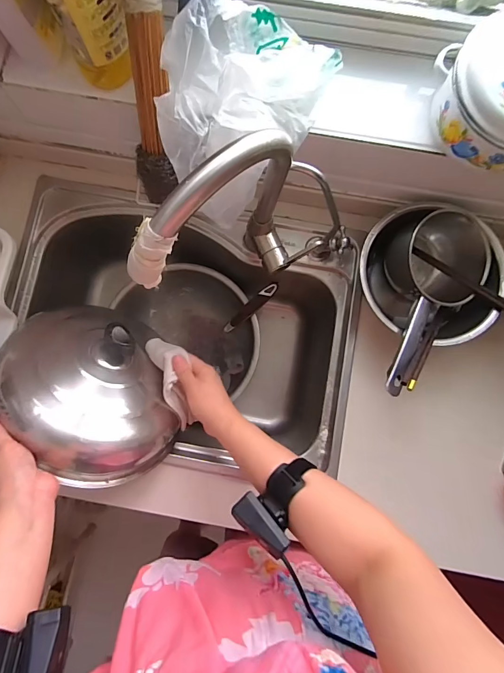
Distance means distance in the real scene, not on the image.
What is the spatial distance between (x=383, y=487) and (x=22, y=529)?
0.538 m

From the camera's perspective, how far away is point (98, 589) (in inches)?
48.23

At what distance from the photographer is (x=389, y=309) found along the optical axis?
639 mm

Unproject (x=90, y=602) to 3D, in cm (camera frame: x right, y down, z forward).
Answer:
(-54.9, 88.1, 121.6)

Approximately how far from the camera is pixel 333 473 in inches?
23.39

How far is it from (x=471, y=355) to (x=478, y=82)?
0.401 meters

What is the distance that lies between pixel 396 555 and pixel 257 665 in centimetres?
15.1

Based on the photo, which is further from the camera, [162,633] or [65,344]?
[65,344]

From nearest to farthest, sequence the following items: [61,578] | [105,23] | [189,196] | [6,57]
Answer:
[189,196], [105,23], [6,57], [61,578]

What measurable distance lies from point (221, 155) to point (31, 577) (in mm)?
430

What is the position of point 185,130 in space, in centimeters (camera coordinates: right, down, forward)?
(-7.8, -23.3, 38.7)

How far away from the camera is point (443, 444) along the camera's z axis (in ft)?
2.055

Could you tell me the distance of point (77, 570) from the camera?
4.133 ft

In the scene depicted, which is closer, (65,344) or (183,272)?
(65,344)

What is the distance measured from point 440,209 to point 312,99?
0.250 meters

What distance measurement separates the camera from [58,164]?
61.0 cm

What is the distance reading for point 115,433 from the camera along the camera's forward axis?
1.847 ft

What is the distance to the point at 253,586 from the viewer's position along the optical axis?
48.9 centimetres

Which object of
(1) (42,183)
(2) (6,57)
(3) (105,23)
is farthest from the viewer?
(1) (42,183)

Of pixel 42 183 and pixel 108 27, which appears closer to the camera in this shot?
pixel 108 27

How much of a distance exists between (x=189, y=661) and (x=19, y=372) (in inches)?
14.81

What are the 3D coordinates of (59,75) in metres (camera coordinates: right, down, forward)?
(-0.257, -0.348, 0.437)

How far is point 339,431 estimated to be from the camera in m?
0.600
